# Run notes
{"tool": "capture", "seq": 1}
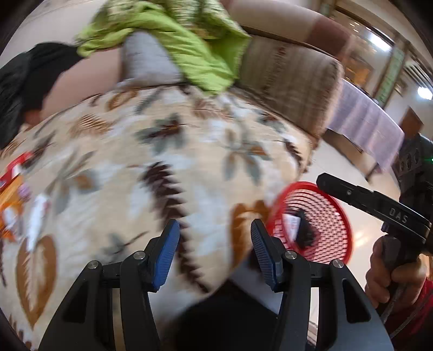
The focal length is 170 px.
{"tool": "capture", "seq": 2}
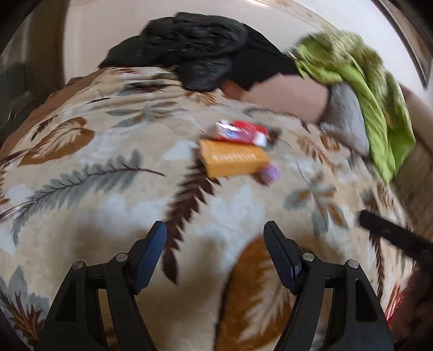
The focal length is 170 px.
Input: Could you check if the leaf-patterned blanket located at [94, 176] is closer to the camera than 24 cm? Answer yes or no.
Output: yes
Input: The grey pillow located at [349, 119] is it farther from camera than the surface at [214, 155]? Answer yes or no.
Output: yes
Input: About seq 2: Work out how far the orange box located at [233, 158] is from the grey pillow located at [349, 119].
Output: about 59.4 cm
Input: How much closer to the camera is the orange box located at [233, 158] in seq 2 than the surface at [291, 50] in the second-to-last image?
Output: 23.4 cm
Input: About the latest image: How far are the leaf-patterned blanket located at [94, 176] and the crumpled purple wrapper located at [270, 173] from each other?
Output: about 23.8 cm
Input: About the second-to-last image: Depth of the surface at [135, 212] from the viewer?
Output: about 21.7 cm
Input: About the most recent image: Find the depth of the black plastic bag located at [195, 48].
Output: about 39.3 cm
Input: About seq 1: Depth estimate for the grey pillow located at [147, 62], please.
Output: about 45.8 cm
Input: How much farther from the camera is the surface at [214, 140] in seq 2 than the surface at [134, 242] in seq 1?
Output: 5.3 cm
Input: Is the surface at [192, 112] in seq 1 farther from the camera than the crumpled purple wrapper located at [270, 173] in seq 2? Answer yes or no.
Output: yes
